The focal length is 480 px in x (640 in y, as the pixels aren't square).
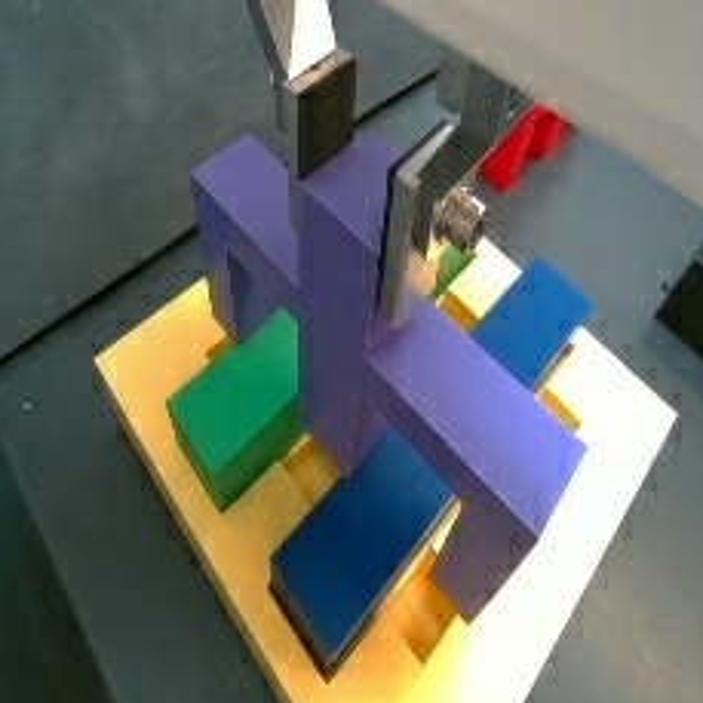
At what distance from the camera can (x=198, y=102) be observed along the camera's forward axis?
358 millimetres

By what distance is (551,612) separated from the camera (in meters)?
0.217

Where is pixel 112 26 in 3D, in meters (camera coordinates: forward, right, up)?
(0.319, -0.165, 0.168)

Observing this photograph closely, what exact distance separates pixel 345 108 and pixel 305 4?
0.95 inches

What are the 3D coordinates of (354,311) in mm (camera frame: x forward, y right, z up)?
(144, 1, 9)

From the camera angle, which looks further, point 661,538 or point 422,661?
point 661,538

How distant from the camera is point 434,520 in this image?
0.204 metres

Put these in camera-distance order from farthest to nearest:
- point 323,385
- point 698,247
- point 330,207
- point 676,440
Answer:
point 698,247
point 676,440
point 323,385
point 330,207

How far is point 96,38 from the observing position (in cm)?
31.4

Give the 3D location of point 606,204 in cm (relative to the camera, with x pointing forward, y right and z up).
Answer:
(44.4, 23.1, 10.1)

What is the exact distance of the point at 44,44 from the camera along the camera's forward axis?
0.297 m

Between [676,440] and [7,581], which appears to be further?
[676,440]

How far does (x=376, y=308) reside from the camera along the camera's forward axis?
5.53 inches

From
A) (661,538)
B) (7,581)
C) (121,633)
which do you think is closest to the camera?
(7,581)

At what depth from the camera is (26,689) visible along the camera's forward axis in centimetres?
17.8

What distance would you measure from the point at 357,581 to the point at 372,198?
0.111 meters

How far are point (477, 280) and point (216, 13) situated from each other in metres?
0.249

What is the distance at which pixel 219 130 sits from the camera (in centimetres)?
37.1

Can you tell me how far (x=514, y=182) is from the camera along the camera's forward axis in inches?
17.48

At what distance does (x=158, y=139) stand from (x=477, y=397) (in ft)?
0.962

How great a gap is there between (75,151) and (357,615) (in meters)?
0.289

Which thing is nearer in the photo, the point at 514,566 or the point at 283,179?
the point at 514,566
